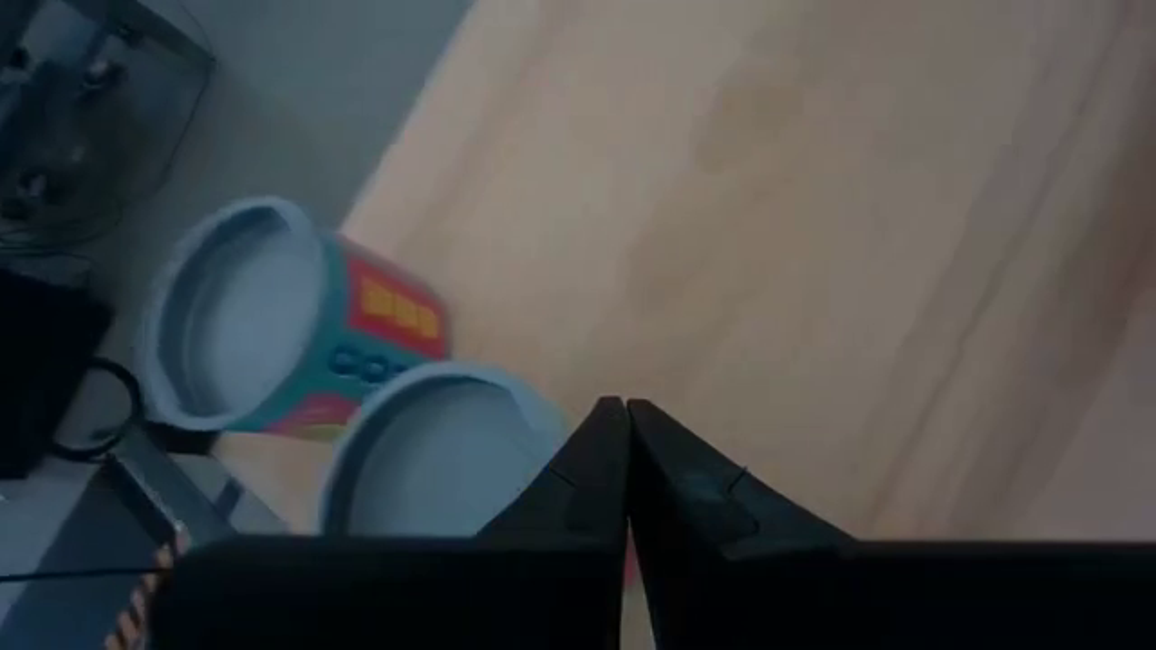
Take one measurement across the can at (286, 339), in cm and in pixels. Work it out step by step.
True size ≈ 5.6 cm
Endpoints: (232, 428), (347, 242)
Size in pixels = √((347 − 232)² + (428 − 242)²) = 219 px
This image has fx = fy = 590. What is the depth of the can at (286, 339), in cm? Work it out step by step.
Depth = focal length × true size ÷ size in pixels = 590 × 5.6 ÷ 219 = 15.1 cm
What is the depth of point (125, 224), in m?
2.082
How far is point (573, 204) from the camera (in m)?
0.192
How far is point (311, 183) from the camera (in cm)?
179.5
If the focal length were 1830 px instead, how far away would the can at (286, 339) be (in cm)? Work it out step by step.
Depth = focal length × true size ÷ size in pixels = 1830 × 5.6 ÷ 219 = 46.8 cm
